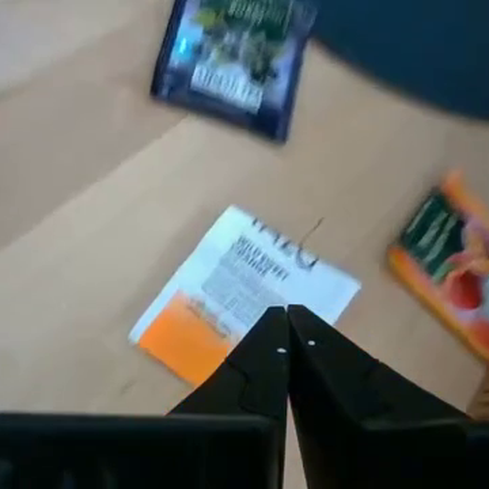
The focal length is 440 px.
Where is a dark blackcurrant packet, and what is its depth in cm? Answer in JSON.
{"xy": [228, 67], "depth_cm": 19.5}
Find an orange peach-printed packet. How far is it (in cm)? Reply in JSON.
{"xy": [458, 260], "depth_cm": 21.3}
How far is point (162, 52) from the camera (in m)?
0.187
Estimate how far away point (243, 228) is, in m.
0.177
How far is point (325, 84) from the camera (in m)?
0.214
